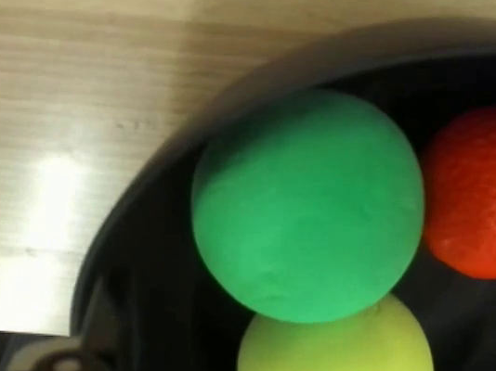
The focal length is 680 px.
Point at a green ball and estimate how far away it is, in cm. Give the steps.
Pixel: (308, 174)
Edges: (202, 259), (417, 161)
Size in the image = sqrt((417 - 202)**2 + (259 - 161)**2) = 236 px
Physical size ~ 5.3 cm
Depth = focal length * physical size / size in the image = 680 * 5.3 / 236 = 15.3 cm
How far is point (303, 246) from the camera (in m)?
0.14
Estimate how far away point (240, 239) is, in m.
0.15
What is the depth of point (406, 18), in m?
0.18
